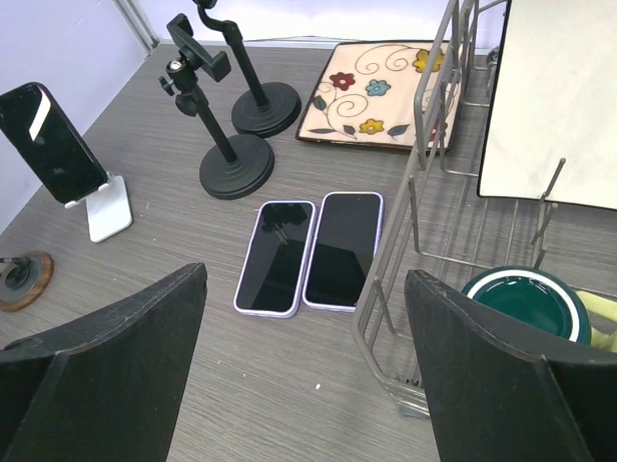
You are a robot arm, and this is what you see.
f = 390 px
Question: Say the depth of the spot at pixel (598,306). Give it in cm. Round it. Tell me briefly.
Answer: About 26 centimeters from the camera.

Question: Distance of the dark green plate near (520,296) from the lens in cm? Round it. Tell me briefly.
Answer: Close to 26 centimeters.

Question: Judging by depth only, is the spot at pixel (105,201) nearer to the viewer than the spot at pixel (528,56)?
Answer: No

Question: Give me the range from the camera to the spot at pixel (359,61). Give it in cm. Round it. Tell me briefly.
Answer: 61 centimeters.

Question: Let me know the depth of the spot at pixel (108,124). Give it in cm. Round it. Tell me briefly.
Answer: Looks like 71 centimeters.

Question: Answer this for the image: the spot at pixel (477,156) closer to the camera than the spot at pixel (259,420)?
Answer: No

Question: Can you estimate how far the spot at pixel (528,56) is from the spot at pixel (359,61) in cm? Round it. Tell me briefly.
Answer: It comes to 35 centimeters.

